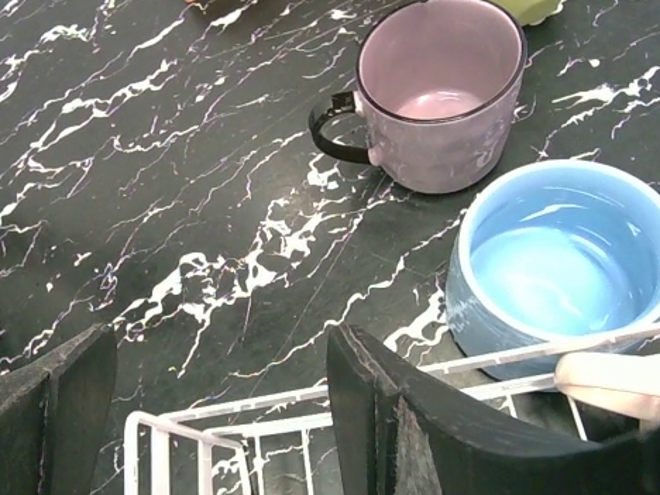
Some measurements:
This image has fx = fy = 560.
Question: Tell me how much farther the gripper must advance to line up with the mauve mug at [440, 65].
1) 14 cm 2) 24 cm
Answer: 2

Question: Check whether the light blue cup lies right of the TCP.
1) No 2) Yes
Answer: 2

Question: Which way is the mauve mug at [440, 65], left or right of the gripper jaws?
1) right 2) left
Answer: 1

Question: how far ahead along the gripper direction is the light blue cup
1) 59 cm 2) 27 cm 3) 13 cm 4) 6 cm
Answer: 3

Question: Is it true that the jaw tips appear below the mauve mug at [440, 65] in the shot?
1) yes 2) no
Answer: 1

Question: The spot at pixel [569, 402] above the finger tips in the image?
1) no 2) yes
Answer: 1

